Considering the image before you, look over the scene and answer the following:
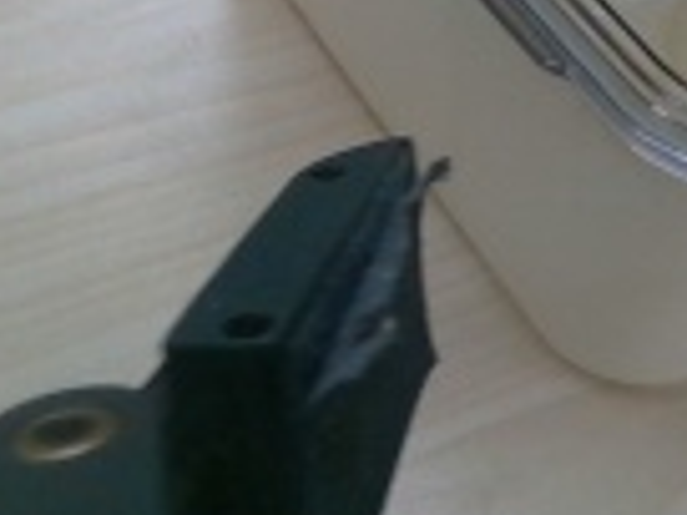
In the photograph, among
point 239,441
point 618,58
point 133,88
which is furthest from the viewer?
point 133,88

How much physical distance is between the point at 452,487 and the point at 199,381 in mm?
146

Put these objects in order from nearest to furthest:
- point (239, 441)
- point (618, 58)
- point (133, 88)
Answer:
point (239, 441) → point (618, 58) → point (133, 88)

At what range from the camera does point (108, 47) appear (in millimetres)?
268

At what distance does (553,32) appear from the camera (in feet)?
0.536

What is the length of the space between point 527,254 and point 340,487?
13.9 cm

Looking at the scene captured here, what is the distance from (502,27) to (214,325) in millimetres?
114

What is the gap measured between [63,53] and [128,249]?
0.058 metres

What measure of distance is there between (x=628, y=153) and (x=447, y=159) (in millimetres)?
68

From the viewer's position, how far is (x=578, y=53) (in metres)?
0.161

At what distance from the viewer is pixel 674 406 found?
218mm

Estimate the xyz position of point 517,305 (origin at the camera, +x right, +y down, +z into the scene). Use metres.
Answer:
(0.036, 0.010, 0.230)

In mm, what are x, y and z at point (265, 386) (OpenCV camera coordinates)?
(-4, 7, 68)

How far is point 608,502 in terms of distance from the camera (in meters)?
0.207

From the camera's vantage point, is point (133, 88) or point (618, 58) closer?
point (618, 58)

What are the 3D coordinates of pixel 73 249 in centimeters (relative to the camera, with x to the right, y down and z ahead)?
(-5.1, -0.2, 23.7)

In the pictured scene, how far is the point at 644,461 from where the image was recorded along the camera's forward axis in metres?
0.211

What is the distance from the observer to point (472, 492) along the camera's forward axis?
8.19 inches

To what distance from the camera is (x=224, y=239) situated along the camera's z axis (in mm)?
238

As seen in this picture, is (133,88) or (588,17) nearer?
(588,17)

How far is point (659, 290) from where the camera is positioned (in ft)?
0.611
